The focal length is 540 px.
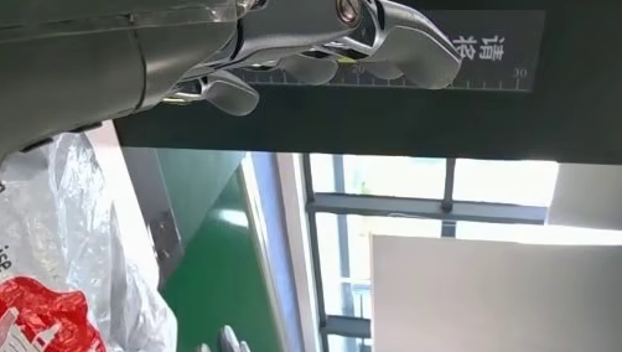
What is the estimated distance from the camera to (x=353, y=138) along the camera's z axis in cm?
28.5

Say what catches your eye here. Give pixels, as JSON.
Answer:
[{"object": "package", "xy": [45, 345]}]

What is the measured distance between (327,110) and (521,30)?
0.324 ft

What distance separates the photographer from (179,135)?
30.8cm

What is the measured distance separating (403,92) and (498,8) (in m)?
0.057

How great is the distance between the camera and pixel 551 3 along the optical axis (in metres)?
0.228

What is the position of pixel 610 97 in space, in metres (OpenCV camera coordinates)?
(0.136, -0.036, 0.242)

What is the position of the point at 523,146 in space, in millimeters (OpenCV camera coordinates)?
(106, -14, 265)

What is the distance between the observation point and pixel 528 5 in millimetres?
230

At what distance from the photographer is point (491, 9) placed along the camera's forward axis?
0.771 feet

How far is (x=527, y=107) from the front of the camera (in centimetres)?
25.3

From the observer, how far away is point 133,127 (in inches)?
12.38

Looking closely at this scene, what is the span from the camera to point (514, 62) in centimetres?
24.4
